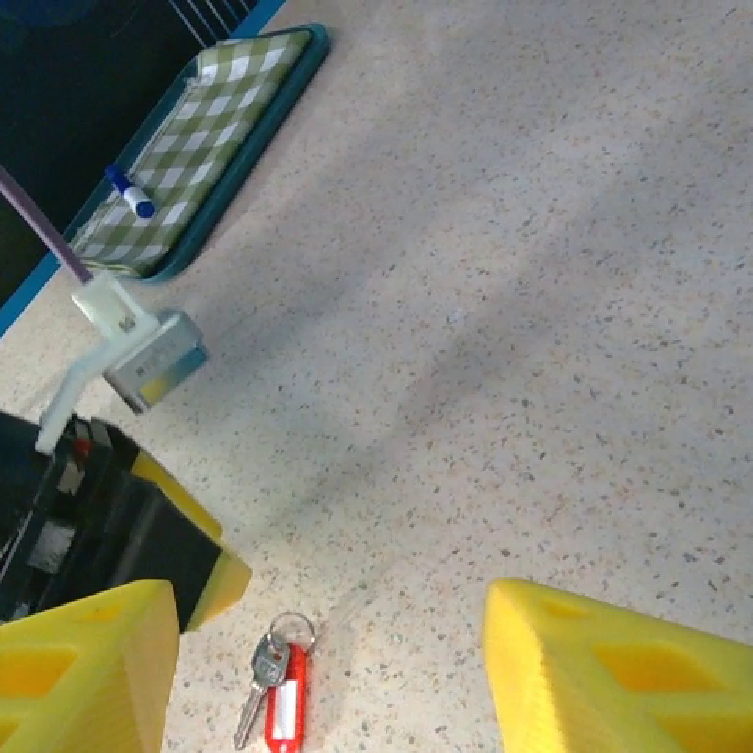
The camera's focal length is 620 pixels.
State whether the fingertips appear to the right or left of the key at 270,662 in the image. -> Right.
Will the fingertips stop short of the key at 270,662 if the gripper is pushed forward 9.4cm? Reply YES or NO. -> YES.
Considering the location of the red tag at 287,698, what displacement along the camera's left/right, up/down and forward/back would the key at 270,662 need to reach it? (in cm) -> 0.9cm to the right, 1.2cm down, 1.2cm back.
